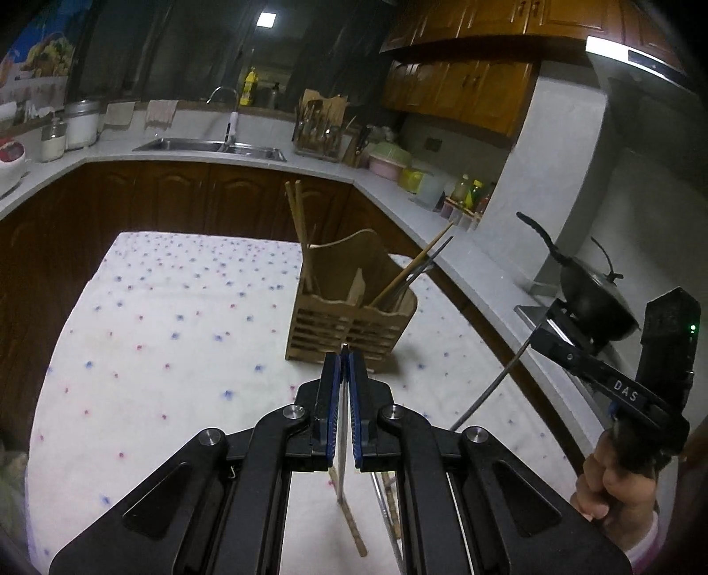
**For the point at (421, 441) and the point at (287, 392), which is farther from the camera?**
The point at (287, 392).

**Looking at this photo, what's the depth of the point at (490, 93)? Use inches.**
30.5 in.

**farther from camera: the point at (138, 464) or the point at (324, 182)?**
The point at (324, 182).

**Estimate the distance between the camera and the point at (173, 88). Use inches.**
45.8 in.

